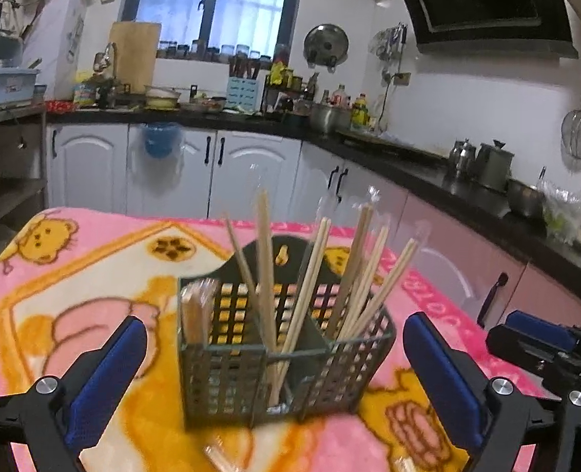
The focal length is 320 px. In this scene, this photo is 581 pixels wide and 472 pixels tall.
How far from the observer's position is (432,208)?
690mm

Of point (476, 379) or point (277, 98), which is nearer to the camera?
point (476, 379)

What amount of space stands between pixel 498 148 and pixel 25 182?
195.3cm

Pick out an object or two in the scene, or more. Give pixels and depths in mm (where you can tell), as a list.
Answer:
- green basket [270,370]
- pink blanket [75,267]: 411 mm
- chopsticks [312,278]: 274 mm

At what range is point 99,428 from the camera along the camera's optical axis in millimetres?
64

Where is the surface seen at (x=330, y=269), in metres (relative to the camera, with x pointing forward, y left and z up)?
(0.295, -0.038, -0.031)

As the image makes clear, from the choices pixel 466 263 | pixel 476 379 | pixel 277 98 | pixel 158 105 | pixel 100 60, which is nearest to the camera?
pixel 476 379

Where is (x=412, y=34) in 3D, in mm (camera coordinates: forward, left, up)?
(1463, -728, 1157)

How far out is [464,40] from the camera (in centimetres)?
102.0

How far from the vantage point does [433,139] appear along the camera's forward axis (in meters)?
1.377

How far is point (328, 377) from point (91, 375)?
8.69 inches

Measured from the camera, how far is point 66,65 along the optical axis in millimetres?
1273

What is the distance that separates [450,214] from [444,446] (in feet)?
1.648

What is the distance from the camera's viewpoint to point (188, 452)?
0.214 m

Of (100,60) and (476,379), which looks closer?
(476,379)

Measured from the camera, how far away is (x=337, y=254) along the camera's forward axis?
2.133 ft

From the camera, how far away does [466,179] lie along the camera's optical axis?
95.0 centimetres

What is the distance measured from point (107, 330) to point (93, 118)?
1245mm
